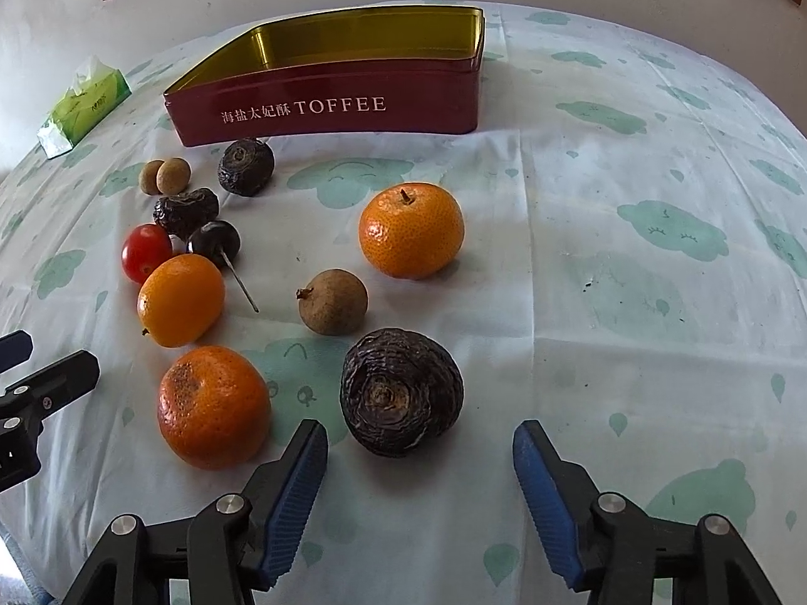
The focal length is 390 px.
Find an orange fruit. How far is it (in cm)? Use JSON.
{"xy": [413, 224], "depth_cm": 13.8}
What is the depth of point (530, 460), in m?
0.101
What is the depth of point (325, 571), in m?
0.104
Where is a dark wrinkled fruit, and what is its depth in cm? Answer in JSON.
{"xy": [402, 385], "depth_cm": 11.2}
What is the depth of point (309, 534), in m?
0.111
